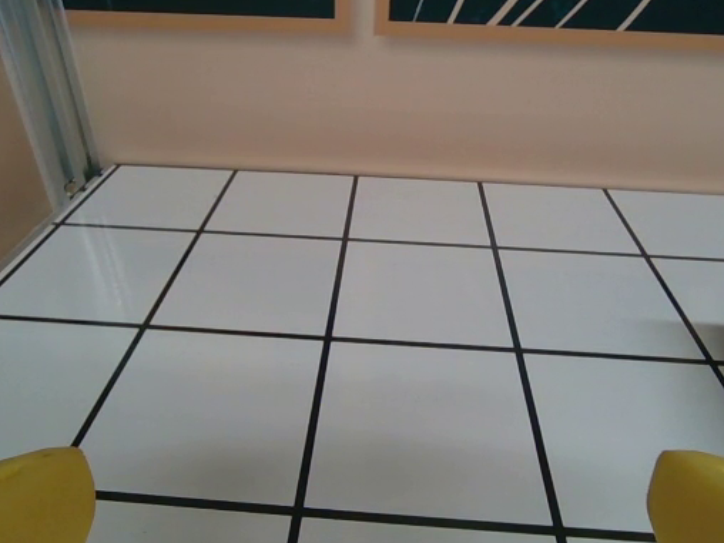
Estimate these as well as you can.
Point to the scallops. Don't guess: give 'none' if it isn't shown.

none

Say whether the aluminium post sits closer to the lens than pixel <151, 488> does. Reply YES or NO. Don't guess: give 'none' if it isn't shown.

NO

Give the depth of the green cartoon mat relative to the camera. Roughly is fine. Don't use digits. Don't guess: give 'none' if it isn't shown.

none

